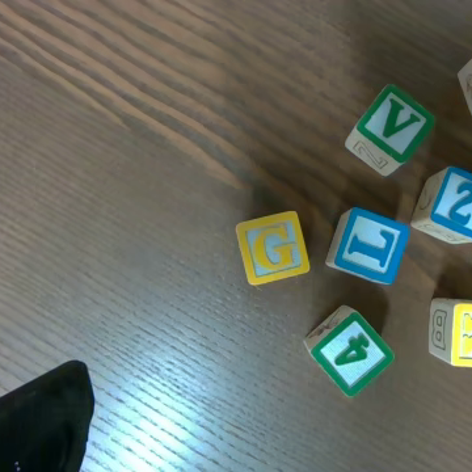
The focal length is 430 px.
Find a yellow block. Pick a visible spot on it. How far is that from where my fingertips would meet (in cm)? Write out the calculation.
Where the fingertips would meet: pixel (286, 387), depth ≈ 9.5 cm
Yellow block: pixel (270, 240), depth ≈ 20.1 cm
Forward = object depth - fingertip depth = 20.1 - 9.5 = 10.6 cm
Right of the fingertips ≈ -0.8 cm
Down from the fingertips ≈ -3.2 cm
Distance = √(forward² + right² + down²) = √(10.6² + (-0.8)² + (-3.2)²) = 11.1 cm
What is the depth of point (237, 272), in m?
0.229
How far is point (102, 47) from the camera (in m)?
0.233
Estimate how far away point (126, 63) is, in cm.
23.3
